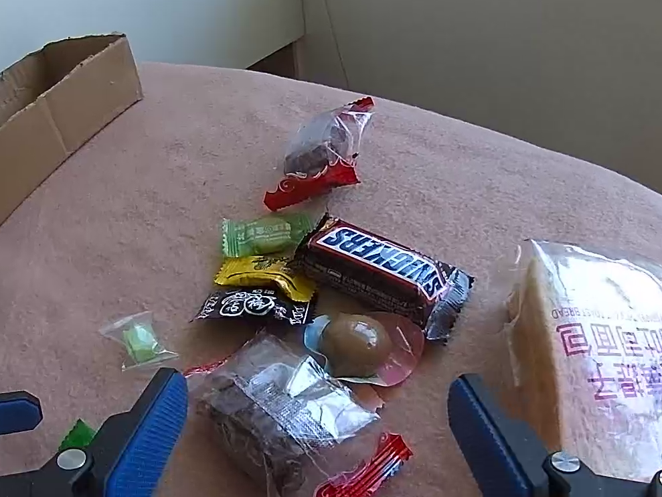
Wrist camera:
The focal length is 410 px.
- If a box is put right beside the chocolate ball at column 354, row 342 on its left-hand side in the picture, is it horizontally closer to the yellow-green packet at column 239, row 270 than the chocolate ball at column 354, row 342 is?
= yes
- Dragging the mouse pointer from the yellow-green packet at column 239, row 270 to the chocolate ball at column 354, row 342 in this image, which way would it move, left or right?
= right
